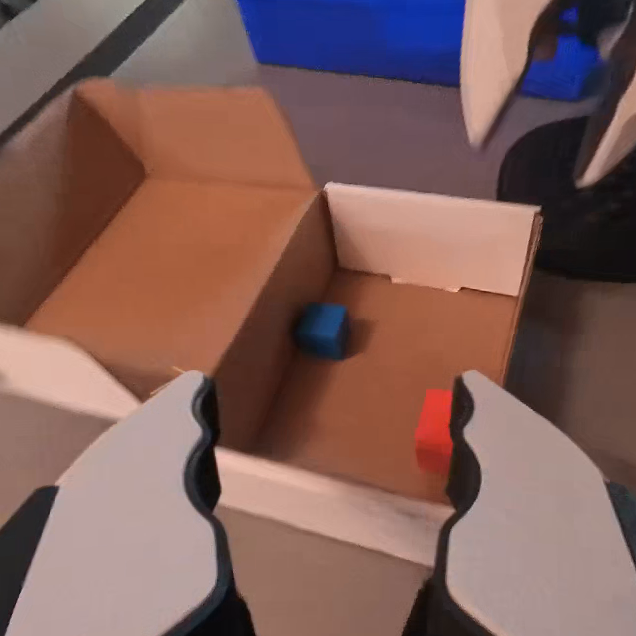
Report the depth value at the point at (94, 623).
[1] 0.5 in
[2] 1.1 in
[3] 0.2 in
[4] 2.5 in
4

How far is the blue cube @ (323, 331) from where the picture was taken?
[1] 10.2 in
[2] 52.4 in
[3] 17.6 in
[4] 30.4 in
1

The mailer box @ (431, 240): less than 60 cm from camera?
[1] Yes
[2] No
1

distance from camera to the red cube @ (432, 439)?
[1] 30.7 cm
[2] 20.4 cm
2

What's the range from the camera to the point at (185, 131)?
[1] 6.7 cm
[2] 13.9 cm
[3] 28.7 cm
3

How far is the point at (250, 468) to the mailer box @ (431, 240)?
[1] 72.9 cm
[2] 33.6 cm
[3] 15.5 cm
3

